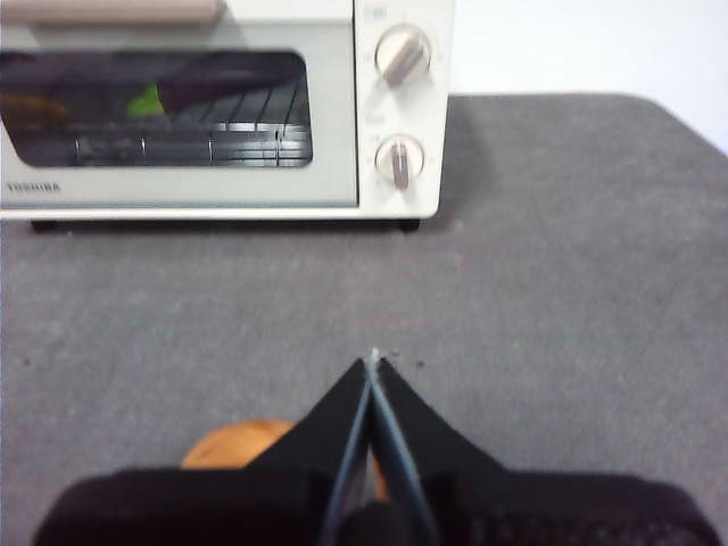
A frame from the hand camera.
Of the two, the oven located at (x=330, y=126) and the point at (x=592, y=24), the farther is the point at (x=592, y=24).
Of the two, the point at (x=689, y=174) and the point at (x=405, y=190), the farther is the point at (x=689, y=174).
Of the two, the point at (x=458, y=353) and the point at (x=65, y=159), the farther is the point at (x=65, y=159).
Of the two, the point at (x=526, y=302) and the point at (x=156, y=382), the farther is the point at (x=526, y=302).
